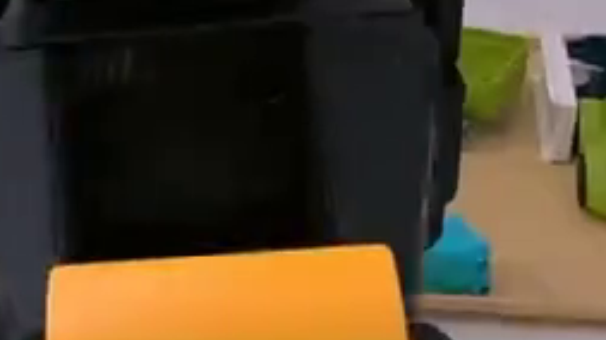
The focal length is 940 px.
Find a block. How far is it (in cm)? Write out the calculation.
Pixel: (458, 264)
Edges: (457, 216), (457, 293)
Apparent size = 293 - 216 = 77 px
True size ≈ 3.7 cm
Depth = focal length × true size / apparent size = 940 × 3.7 / 77 = 45.2 cm
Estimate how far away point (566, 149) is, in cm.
54.2
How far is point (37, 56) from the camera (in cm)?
14.3
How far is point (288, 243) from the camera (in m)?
0.136
